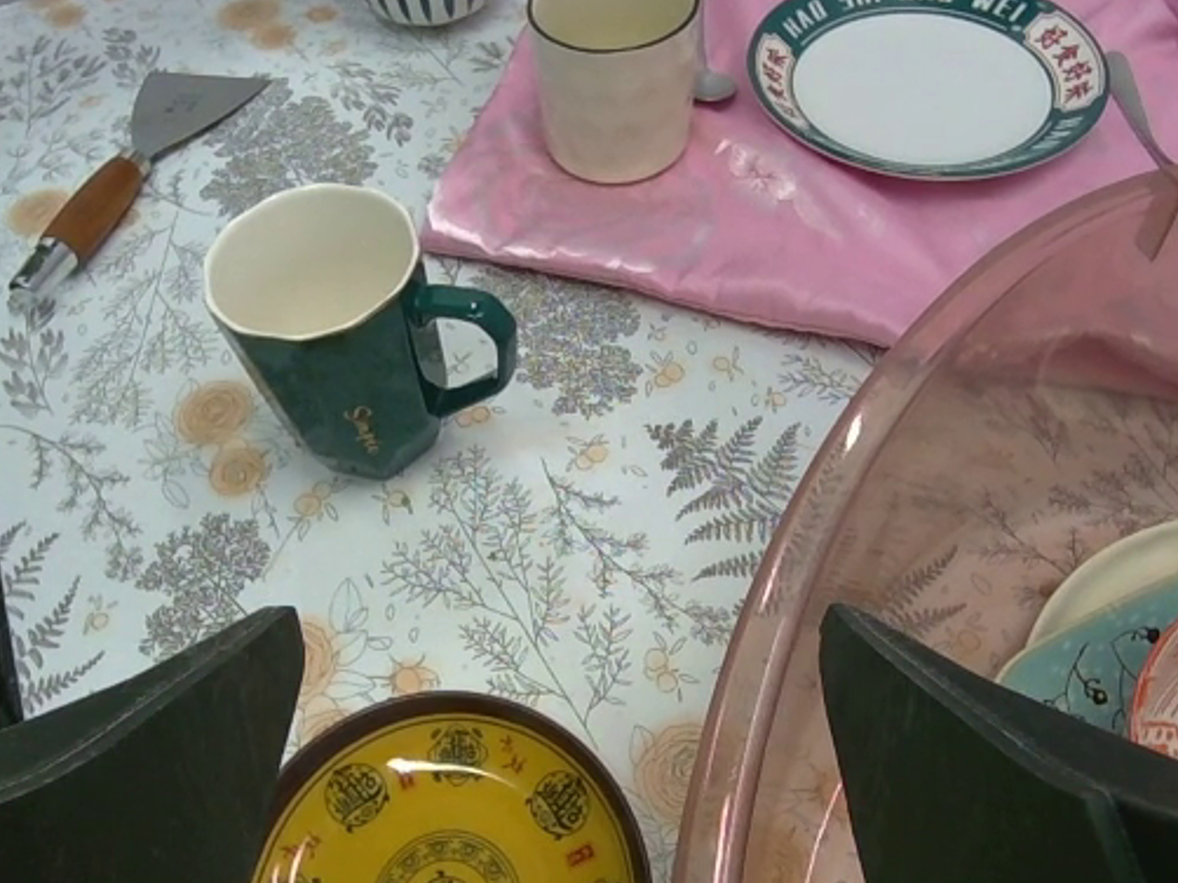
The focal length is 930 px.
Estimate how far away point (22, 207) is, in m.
0.554
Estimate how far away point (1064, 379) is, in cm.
42.2
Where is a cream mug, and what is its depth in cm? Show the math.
Pixel: (615, 17)
Edges: (538, 68), (695, 68)
Span in pixels = 695 - 538 = 157 px
Real span ≈ 8.1 cm
Depth = focal length × real span / span in pixels = 930 × 8.1 / 157 = 48.0 cm
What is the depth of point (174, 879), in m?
0.102
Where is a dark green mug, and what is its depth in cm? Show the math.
Pixel: (339, 388)
Edges: (264, 202), (440, 422)
Span in pixels = √((440 - 264)² + (422 - 202)²) = 282 px
Real span ≈ 11.4 cm
Depth = focal length × real span / span in pixels = 930 × 11.4 / 282 = 37.6 cm
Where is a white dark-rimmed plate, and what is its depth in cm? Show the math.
Pixel: (906, 71)
Edges: (752, 72), (1106, 72)
Span in pixels = 1106 - 752 = 354 px
Real span ≈ 19.6 cm
Depth = focal length × real span / span in pixels = 930 × 19.6 / 354 = 51.5 cm
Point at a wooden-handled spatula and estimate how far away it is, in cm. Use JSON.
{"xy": [177, 106], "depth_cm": 59.1}
